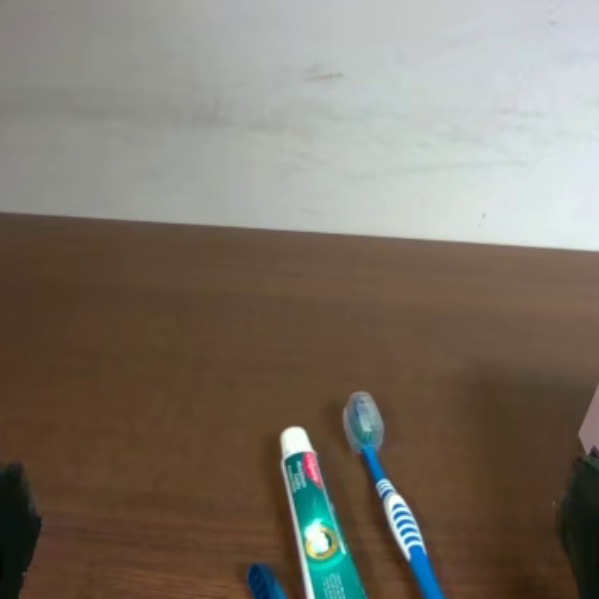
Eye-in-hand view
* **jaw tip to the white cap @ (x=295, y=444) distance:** 0.220 m
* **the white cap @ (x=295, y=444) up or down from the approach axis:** down
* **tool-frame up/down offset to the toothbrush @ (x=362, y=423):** 0.141 m down
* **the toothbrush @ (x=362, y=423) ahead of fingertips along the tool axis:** 0.191 m
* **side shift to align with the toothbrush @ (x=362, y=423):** 0.037 m right
